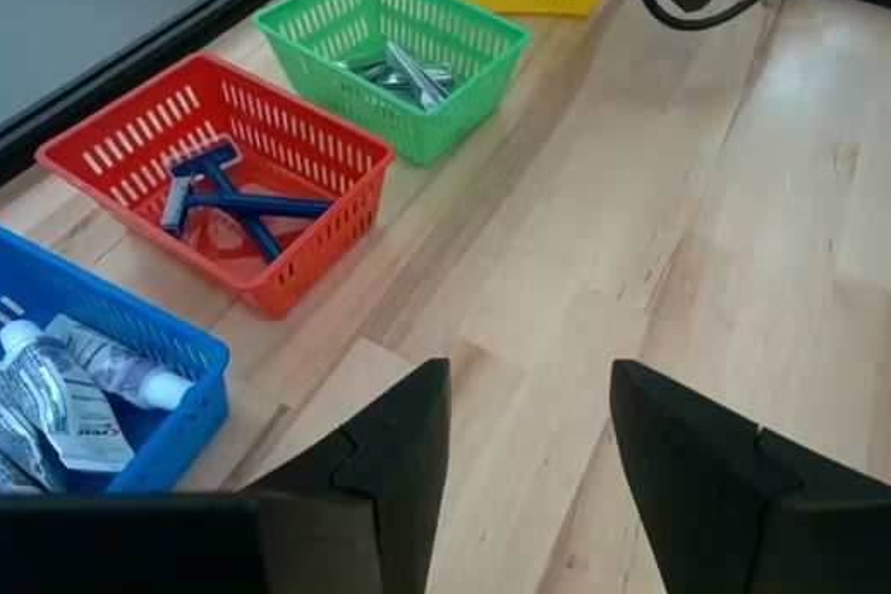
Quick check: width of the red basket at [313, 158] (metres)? Roughly 0.153 metres.
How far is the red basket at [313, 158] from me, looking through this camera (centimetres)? Maybe 33.6 centimetres.
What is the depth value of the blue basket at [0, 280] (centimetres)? Roughly 27.3 centimetres.
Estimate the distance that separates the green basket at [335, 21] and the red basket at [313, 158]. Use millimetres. 138 millimetres or so.
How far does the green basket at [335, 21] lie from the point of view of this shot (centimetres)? Its depth is about 40.6 centimetres.
